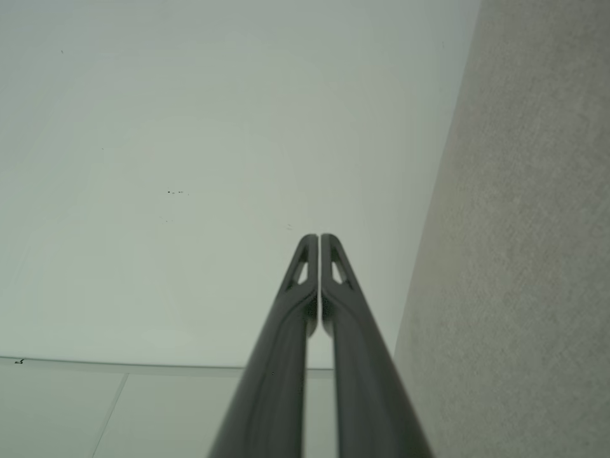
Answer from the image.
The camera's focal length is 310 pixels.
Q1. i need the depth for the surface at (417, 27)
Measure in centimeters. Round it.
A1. roughly 47 cm

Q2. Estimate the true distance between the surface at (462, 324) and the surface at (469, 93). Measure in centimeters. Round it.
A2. roughly 23 cm

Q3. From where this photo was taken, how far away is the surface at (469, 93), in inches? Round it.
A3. roughly 12 in

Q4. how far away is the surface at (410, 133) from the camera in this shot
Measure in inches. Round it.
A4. roughly 23 in

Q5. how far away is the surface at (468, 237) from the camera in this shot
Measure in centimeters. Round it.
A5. roughly 29 cm

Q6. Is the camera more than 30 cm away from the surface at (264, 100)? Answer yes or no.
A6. yes

